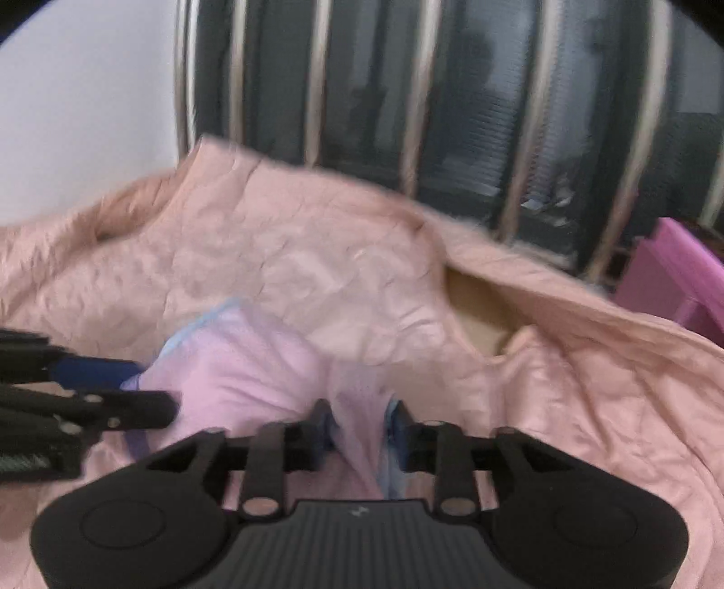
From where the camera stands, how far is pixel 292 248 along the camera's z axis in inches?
12.03

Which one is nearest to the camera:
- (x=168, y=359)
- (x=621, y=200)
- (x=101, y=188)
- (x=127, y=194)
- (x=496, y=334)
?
(x=168, y=359)

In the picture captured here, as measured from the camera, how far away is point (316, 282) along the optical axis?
0.884 feet

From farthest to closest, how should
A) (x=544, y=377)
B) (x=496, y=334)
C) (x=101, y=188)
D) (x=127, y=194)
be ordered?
(x=101, y=188), (x=127, y=194), (x=496, y=334), (x=544, y=377)

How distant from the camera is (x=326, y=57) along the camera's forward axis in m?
0.311

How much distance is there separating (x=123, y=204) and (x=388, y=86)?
358 mm

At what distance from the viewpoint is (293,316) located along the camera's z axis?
0.776 ft

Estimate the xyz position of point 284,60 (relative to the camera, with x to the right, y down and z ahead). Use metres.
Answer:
(-0.107, -0.358, 0.338)

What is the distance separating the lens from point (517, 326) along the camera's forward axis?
0.739 ft

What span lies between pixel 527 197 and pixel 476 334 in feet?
0.840

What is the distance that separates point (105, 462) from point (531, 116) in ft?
1.437

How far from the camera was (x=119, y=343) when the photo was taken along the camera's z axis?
197 mm

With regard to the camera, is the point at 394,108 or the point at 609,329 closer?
the point at 609,329

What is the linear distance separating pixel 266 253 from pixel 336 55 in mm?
274

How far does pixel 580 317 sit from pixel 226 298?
247mm

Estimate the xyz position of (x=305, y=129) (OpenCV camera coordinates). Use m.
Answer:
(-0.075, -0.253, 0.373)

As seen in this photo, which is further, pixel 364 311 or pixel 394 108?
pixel 394 108

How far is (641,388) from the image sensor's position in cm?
15.7

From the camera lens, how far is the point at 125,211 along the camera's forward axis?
32.6 centimetres

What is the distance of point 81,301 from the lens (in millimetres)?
226

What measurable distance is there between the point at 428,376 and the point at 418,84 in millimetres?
299

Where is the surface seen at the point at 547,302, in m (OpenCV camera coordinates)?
(0.112, -0.015, 0.183)

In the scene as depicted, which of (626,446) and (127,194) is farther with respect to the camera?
(127,194)
